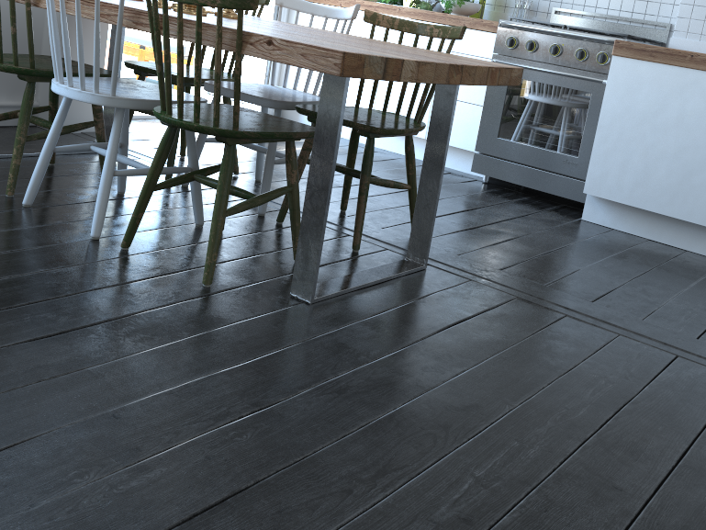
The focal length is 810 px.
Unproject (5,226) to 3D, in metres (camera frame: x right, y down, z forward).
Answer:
(-1.07, -0.12, 2.52)

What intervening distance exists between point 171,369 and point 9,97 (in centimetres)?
262

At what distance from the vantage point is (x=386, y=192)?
381 centimetres

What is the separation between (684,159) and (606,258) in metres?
0.67

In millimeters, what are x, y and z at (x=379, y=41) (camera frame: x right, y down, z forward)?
(98, -830, 2942)

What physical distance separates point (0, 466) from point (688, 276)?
2.64 metres

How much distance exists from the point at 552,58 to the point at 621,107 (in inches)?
20.5

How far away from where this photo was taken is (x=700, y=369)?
228 centimetres

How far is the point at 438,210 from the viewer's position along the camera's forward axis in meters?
3.63

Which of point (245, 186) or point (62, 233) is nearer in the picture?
point (62, 233)

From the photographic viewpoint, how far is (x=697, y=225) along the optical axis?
3599mm

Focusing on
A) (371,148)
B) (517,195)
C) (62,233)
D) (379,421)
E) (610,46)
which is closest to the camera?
(379,421)

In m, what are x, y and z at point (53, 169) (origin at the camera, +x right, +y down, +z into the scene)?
(-1.20, -0.38, 3.26)

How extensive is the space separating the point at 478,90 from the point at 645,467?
3039 millimetres

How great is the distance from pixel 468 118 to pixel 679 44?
1182mm

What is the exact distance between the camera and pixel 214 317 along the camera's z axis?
83.2 inches

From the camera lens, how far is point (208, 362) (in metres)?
1.87

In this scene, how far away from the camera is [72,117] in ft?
12.9

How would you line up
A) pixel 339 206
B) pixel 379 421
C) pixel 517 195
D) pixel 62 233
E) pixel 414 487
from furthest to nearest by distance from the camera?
pixel 517 195 > pixel 339 206 > pixel 62 233 > pixel 379 421 > pixel 414 487

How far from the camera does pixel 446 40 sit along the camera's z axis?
4495 mm

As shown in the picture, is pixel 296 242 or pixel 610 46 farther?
pixel 610 46

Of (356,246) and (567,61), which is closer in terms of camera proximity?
(356,246)

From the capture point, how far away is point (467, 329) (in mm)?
2307
